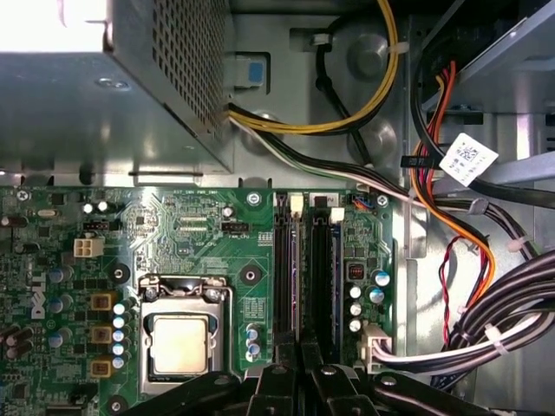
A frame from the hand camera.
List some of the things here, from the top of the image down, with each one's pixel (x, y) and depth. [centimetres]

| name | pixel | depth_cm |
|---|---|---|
| black cable bundle | [323, 83] | 20.5 |
| yellow and black cable | [244, 117] | 18.1 |
| black cable bundle | [497, 214] | 16.3 |
| white power connector | [83, 248] | 18.4 |
| black cable bundle | [528, 289] | 13.0 |
| green motherboard | [112, 299] | 18.8 |
| white power connector | [371, 333] | 17.5 |

